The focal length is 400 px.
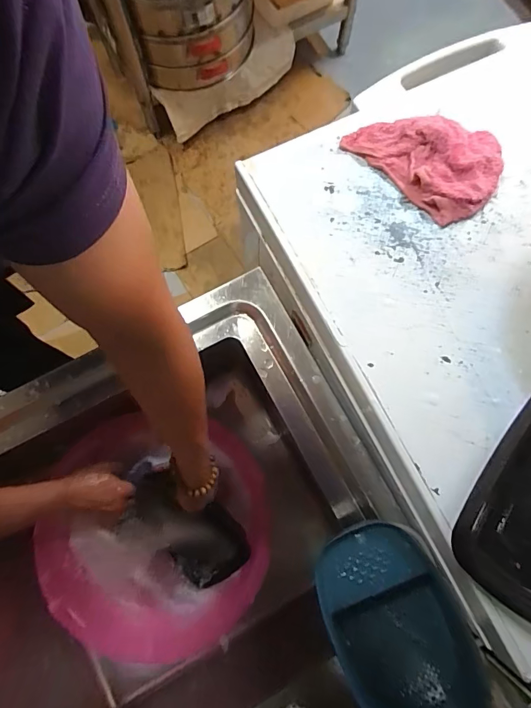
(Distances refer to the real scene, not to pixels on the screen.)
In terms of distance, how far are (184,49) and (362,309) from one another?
132.2 centimetres

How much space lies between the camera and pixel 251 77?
1.557 m

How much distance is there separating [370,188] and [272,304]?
0.197 meters

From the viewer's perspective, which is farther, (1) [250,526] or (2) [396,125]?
(1) [250,526]

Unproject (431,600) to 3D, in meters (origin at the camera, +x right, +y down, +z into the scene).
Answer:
(0.195, 0.291, 0.476)

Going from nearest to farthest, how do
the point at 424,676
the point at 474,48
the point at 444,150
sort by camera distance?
the point at 424,676 < the point at 444,150 < the point at 474,48

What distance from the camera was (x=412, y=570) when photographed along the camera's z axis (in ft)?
1.421

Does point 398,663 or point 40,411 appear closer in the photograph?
point 398,663

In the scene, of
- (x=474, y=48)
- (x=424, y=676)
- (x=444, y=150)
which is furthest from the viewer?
(x=474, y=48)

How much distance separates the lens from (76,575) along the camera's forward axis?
0.653 meters

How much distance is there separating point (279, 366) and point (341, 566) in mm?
251

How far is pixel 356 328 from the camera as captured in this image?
471 millimetres

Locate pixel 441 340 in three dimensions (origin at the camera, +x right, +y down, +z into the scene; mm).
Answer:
(204, -15, 468)

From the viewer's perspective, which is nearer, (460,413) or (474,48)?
(460,413)

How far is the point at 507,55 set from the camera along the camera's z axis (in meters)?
0.580

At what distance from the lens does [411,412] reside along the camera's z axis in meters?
0.450

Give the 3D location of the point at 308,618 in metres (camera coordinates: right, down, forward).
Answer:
(0.078, 0.488, 0.743)

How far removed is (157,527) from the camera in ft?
2.205

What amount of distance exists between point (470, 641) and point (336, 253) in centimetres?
46.6

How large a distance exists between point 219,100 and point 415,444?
161.0 cm

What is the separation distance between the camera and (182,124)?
156.2 cm

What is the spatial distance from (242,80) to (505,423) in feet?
5.315

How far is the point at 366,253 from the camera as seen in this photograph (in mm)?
495
